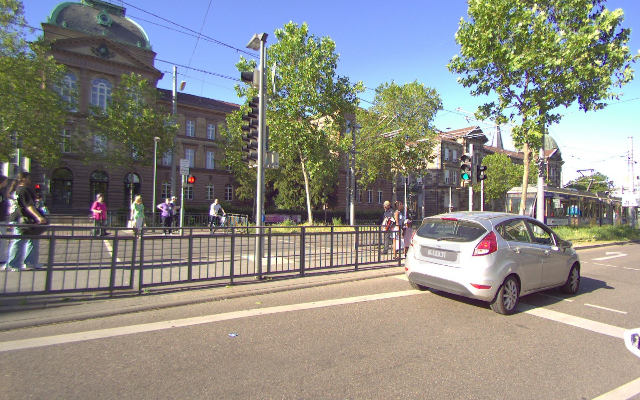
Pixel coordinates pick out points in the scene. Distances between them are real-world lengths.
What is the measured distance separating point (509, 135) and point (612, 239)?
9.65 metres

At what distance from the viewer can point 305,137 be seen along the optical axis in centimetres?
1999

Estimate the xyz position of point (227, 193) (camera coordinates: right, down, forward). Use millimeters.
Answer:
(-15554, -1370, 53643)

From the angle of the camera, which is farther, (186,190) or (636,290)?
(186,190)

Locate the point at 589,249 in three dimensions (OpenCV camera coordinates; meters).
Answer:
(11.11, 1.90, 13.66)

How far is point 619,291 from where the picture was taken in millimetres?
6580

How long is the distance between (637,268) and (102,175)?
2306 inches

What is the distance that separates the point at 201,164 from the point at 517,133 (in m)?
45.7

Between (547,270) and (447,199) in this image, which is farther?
(447,199)

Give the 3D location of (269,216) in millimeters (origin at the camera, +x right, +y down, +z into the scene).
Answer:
(-5007, 1285, 31147)

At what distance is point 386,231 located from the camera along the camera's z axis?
9052mm

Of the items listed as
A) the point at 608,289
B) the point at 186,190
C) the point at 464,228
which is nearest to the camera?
the point at 464,228

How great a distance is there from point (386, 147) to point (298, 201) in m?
13.3

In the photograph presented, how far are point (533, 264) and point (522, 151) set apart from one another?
35.2 ft

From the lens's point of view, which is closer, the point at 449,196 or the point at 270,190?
the point at 270,190

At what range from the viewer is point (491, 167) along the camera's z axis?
60381 mm

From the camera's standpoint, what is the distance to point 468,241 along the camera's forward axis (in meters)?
4.59

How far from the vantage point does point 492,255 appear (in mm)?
4623

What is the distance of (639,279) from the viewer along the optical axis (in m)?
7.76

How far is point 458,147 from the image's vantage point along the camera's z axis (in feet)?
224

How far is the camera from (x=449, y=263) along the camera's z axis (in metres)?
4.59

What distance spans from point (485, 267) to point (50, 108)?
26.0 metres

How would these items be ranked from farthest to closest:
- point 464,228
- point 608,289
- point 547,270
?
point 608,289 → point 547,270 → point 464,228
